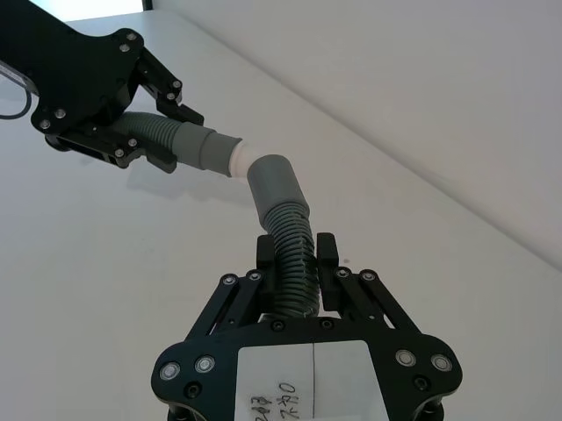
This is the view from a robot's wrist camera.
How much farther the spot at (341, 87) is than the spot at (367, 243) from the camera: 15.0 centimeters.
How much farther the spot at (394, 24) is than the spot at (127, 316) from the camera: 12.4 centimeters.
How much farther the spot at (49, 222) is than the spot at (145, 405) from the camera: 10.0 centimeters.
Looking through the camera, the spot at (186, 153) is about 21.0 centimeters away.
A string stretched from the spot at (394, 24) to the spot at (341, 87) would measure 12.4 centimeters.
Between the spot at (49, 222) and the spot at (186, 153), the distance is 22.7 centimeters.
